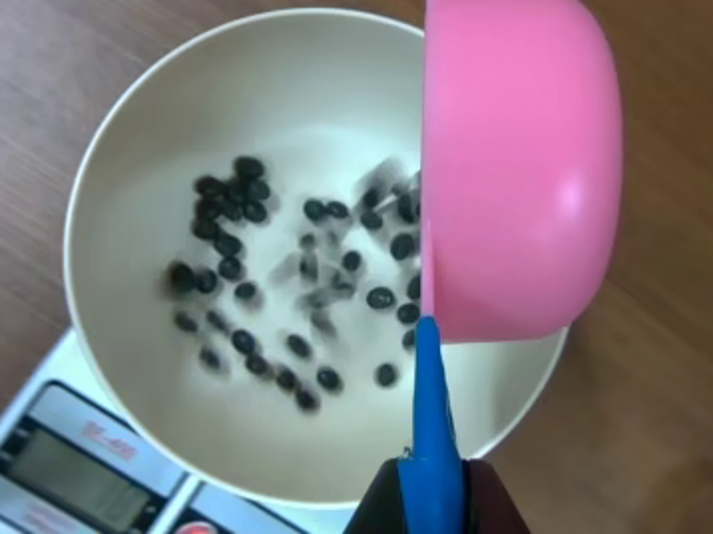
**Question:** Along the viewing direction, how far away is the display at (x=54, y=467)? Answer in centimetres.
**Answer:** 25.4 centimetres.

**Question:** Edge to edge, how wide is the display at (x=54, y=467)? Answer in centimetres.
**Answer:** 1.9 centimetres.

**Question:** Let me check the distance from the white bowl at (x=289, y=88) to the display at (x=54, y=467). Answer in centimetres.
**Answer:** 17.6 centimetres.

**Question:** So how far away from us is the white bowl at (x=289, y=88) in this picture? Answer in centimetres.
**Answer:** 24.9 centimetres.

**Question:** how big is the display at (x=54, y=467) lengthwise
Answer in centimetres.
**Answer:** 5.1 centimetres.

